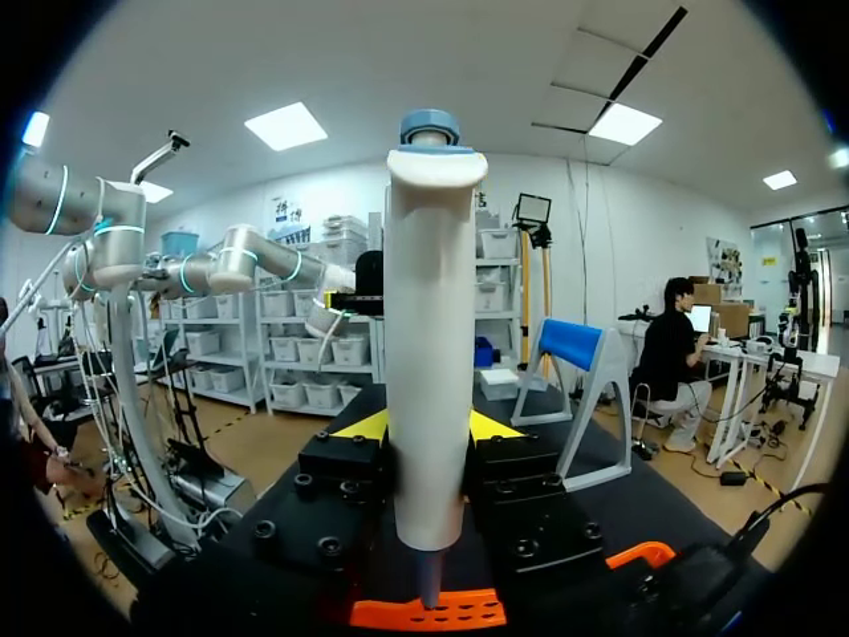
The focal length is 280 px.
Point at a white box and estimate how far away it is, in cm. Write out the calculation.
Position in the image: (352, 348)
Edges: (333, 351), (368, 351)
Size in pixels = 368 − 333 = 35 px
Real size ≈ 29.4 cm
Distance from the camera = focal length × real size ÷ size in pixels = 280 × 29.4 ÷ 35 = 235.2 cm
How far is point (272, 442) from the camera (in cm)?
179.5
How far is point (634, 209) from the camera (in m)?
2.545
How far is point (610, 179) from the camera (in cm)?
255.4
